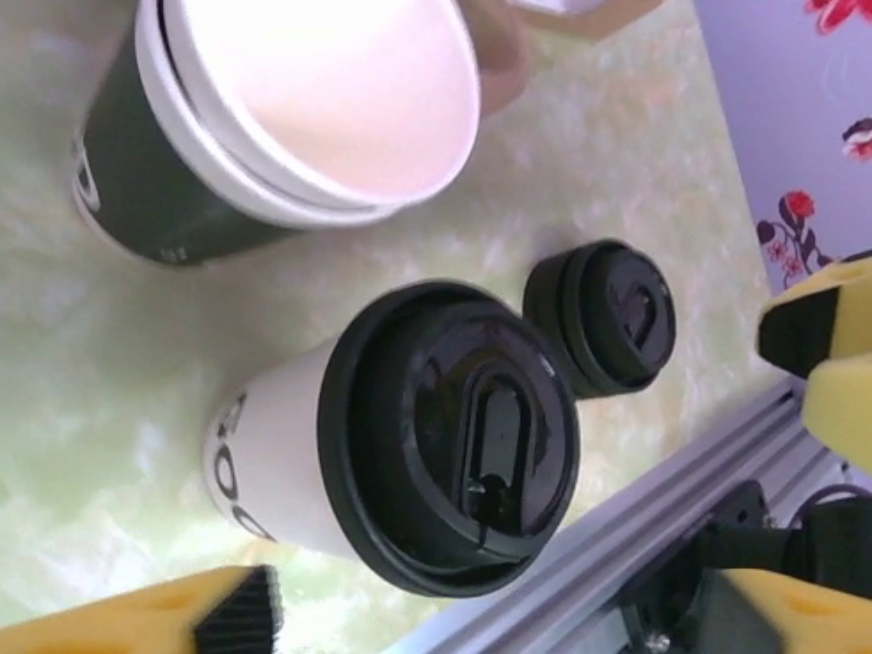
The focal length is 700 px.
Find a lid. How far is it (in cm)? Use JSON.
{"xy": [451, 478], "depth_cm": 17.4}
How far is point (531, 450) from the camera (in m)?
0.197
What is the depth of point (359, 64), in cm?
19.2
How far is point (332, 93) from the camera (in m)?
0.183
